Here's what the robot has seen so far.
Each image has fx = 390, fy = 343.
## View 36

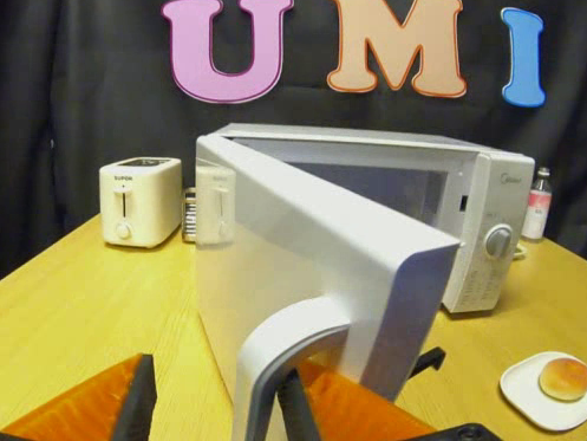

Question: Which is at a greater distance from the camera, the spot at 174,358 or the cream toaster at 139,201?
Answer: The cream toaster at 139,201

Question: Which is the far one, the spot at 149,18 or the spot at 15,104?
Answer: The spot at 149,18

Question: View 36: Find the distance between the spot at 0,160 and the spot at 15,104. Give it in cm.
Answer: 14.6 cm

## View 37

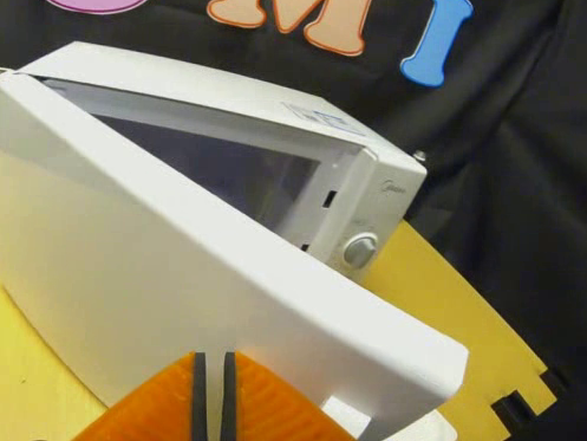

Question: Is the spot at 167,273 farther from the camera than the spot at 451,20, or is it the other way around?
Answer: The spot at 451,20

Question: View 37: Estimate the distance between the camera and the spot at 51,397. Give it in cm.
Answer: 23.5 cm

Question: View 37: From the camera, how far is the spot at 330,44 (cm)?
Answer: 68.9 cm

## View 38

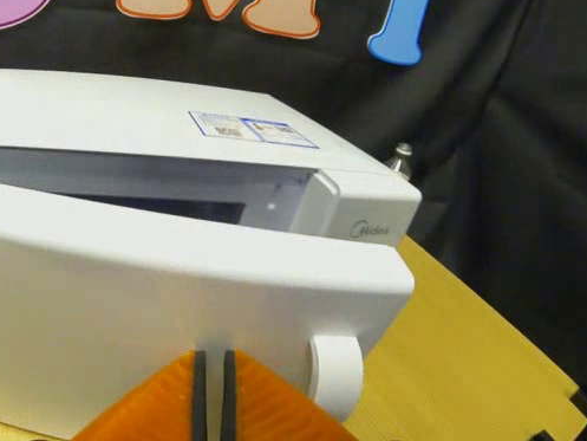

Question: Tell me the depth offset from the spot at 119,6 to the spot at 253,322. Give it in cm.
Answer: -29.0 cm

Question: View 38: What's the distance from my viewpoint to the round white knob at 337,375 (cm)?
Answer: 13.4 cm

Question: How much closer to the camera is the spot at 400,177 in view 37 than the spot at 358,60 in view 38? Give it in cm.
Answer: 27.1 cm

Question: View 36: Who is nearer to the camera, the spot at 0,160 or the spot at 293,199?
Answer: The spot at 293,199

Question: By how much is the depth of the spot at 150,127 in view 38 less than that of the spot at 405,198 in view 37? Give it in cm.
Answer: 18.3 cm

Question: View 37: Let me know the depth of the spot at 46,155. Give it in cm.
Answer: 17.6 cm

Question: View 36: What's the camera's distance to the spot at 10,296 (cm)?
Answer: 40.5 cm

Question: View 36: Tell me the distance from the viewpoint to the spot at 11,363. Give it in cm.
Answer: 28.5 cm

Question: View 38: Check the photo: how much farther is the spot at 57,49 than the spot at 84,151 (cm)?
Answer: 26.2 cm

